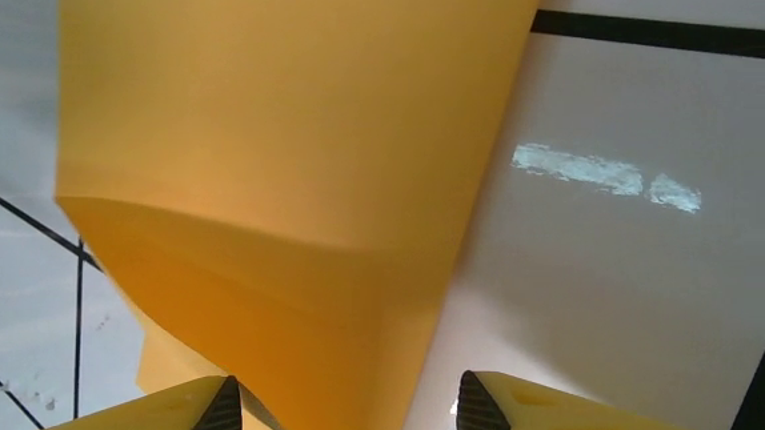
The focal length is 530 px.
Input: Which way is the thin orange paper sheet near (289, 56), left or right of the gripper jaws?
Output: left
Input: would 4 in of forward travel leave the gripper short of the thin orange paper sheet near (289, 56)
True or false?
Output: false
